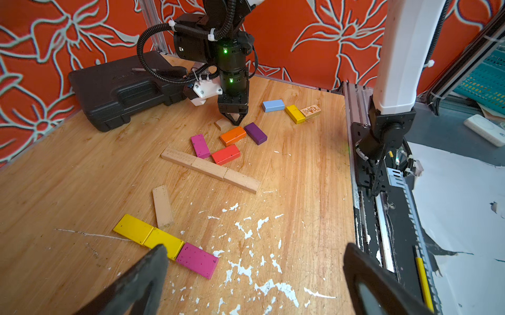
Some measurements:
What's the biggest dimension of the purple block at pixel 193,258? 0.063 m
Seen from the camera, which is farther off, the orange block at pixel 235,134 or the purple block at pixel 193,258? the orange block
